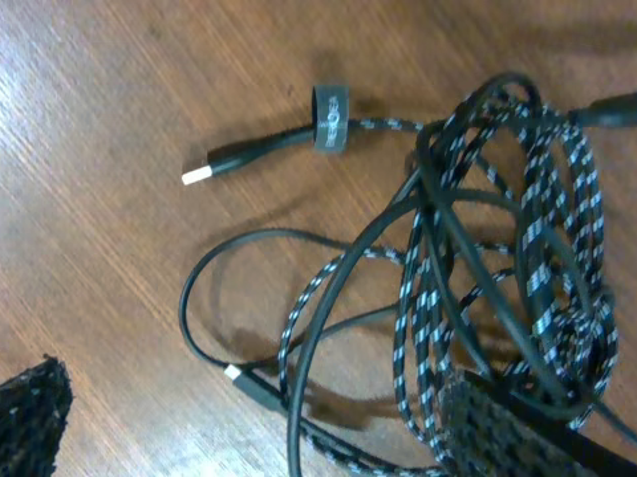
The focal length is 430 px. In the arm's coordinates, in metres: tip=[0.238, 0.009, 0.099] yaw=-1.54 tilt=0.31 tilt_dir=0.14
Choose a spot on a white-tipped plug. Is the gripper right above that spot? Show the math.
White-tipped plug: at (198, 174)
Where the gripper would land: (271, 275)
Offset right in the picture ≈ -0.034 m
Offset up in the picture ≈ 0.048 m
Picture right, in the arm's axes = (cos(yaw), sin(yaw)) = (cos(-1.54), sin(-1.54)) = (0.031, -1.000)
Picture up, in the arm's axes = (-sin(yaw), cos(yaw)) = (1.000, 0.031)
Move = offset right * picture right + offset up * picture up = -0.034 * (0.031, -1.000) + 0.048 * (1.000, 0.031) = (0.047, 0.035) m
Goal = tip + move = (0.238, 0.009) + (0.047, 0.035) = (0.285, 0.044) m
Length of the move = sqrt(0.047^2 + 0.035^2) = 0.059 m
Lined up (within 0.02 m)? 0.059 >= 0.02, so no
